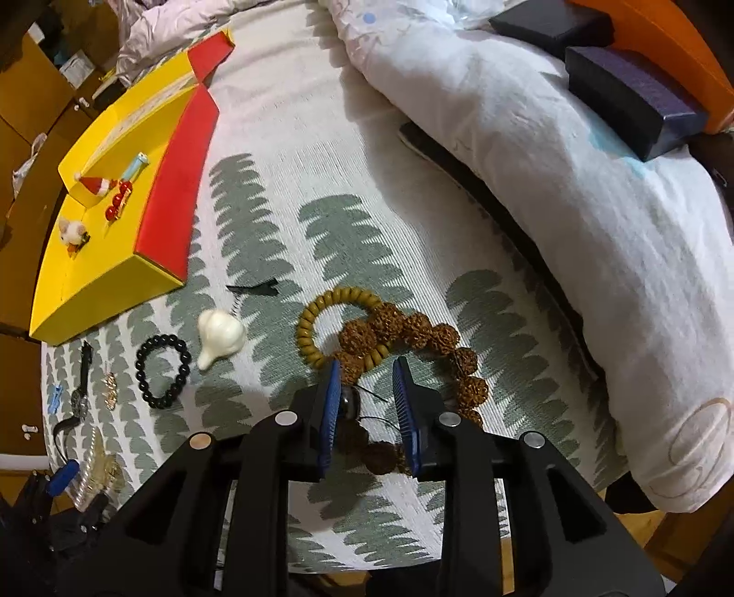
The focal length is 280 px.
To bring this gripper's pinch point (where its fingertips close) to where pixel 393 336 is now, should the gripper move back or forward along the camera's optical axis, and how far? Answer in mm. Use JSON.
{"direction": "forward", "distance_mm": 25}

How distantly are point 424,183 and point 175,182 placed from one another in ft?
0.673

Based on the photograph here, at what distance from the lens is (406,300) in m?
0.175

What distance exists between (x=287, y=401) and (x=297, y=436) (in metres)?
0.097

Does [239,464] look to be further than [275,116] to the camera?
No

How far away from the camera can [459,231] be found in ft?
0.625

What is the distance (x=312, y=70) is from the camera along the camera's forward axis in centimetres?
26.3

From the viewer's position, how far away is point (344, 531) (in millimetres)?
139

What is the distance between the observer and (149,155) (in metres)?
0.280

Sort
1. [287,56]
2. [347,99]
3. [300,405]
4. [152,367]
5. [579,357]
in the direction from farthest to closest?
[287,56], [347,99], [152,367], [579,357], [300,405]

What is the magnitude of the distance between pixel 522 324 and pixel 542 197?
8.7cm

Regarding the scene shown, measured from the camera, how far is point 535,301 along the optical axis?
0.557 ft

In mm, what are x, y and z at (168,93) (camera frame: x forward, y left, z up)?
(272, 295, 306)

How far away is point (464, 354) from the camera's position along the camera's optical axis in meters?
0.148

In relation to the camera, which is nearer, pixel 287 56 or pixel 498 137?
pixel 498 137

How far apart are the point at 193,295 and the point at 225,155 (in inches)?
5.81

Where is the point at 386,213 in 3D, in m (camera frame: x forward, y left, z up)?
(0.197, -0.018, 0.058)

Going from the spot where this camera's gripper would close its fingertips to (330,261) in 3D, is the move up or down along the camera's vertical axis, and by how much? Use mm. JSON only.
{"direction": "up", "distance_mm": 59}

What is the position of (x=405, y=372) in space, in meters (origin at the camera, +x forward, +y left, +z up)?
(0.108, -0.017, -0.030)

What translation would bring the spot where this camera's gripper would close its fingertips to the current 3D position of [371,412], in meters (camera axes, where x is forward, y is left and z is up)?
(0.026, -0.004, -0.031)

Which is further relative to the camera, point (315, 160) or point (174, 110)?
point (174, 110)

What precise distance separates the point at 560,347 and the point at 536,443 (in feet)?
0.411

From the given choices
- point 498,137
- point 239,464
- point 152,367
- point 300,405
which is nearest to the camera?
point 239,464

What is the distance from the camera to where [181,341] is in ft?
0.591

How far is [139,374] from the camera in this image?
0.182 metres

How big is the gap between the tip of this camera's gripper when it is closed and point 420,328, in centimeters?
4.2

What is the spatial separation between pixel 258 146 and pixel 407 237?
0.563ft
